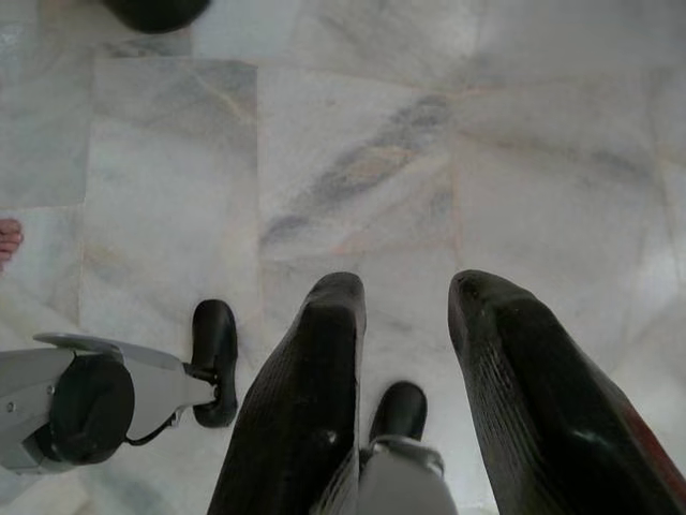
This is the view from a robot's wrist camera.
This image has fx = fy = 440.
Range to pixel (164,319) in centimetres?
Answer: 72.5 centimetres
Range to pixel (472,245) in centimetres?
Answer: 67.5 centimetres
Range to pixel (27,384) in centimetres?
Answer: 29.5 centimetres
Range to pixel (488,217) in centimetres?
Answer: 67.7 centimetres
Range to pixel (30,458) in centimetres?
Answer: 30.6 centimetres
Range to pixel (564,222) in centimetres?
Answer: 66.6 centimetres
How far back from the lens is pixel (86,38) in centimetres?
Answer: 85.3 centimetres
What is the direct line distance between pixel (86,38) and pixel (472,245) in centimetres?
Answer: 82.8 centimetres
